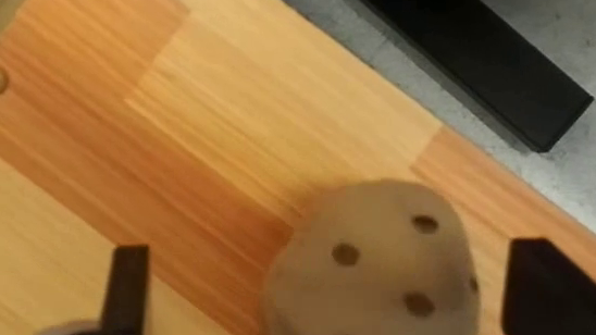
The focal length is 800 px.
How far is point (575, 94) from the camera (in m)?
0.803
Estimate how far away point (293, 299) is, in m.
0.202
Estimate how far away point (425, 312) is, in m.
0.198
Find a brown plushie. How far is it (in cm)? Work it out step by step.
Location: (381, 287)
Edge pixels: (261, 312), (479, 287)
Size in the image = √((479 - 261)² + (312 - 287)²) = 219 px
Real size ≈ 5.5 cm
Depth = focal length · real size / size in the image = 800 · 5.5 / 219 = 20.1 cm
